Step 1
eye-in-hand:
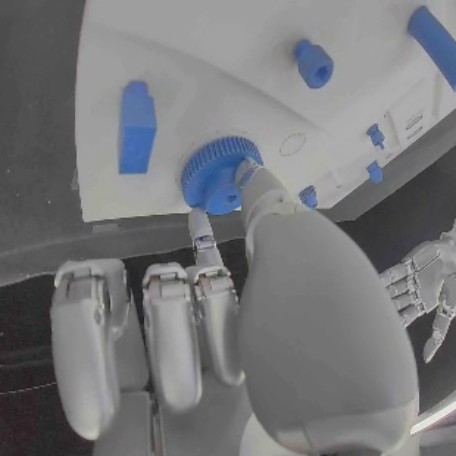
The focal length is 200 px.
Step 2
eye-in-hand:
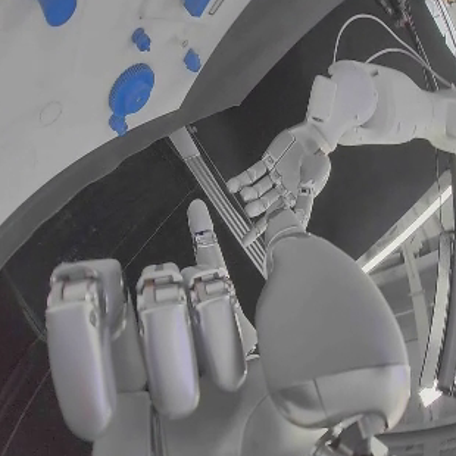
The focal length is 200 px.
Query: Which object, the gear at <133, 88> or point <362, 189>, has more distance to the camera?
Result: Point <362, 189>.
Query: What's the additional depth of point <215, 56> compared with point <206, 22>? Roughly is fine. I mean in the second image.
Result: 10 centimeters.
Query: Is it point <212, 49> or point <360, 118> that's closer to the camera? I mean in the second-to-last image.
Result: Point <212, 49>.
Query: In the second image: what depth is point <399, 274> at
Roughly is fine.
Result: 237 centimeters.
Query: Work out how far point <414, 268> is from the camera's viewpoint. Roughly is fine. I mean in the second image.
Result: 188 centimeters.
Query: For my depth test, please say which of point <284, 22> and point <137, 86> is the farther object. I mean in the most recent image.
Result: Point <284, 22>.
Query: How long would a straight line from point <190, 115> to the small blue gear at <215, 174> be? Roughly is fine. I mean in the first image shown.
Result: 4 centimeters.
